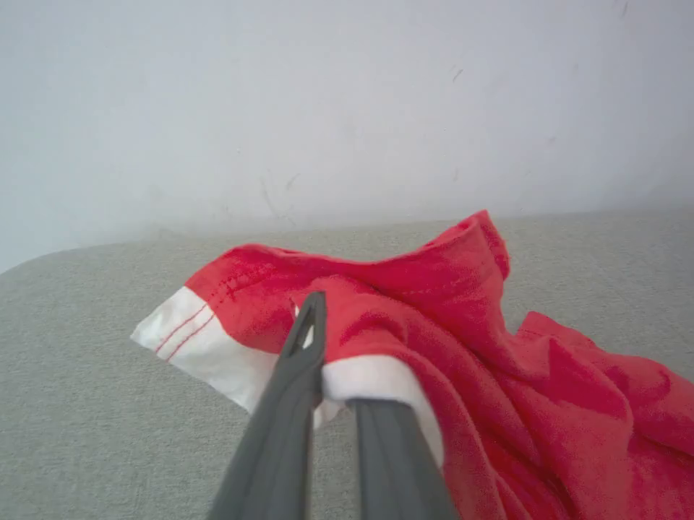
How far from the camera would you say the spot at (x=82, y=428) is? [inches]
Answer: I'd estimate 8.8 inches.
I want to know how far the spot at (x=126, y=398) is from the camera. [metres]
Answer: I'd say 0.238 metres.
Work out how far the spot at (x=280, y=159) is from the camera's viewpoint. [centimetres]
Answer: 45.8 centimetres or so.
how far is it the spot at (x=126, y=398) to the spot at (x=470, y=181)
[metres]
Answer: Roughly 0.472 metres in a straight line.
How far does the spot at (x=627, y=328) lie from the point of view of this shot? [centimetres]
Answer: Roughly 28.7 centimetres from the viewpoint.
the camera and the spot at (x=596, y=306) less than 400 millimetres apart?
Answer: Yep.
